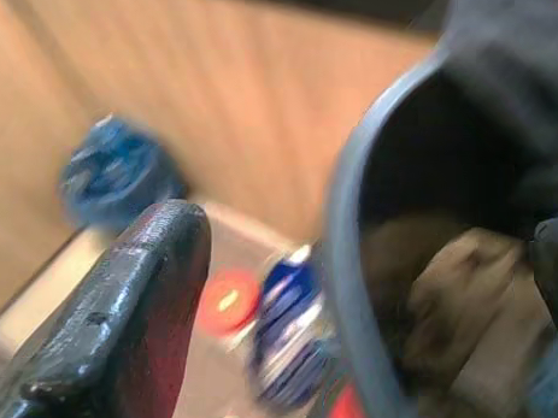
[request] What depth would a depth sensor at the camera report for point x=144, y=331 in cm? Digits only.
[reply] 7.0
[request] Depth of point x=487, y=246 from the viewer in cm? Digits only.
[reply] 30.3
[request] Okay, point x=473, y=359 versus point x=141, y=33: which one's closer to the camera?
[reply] point x=473, y=359
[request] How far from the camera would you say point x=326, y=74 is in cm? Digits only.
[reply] 62.8
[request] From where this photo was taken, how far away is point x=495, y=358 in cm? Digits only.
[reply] 26.9
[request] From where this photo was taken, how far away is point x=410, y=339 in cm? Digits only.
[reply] 29.8
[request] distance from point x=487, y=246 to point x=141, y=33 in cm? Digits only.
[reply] 71.7
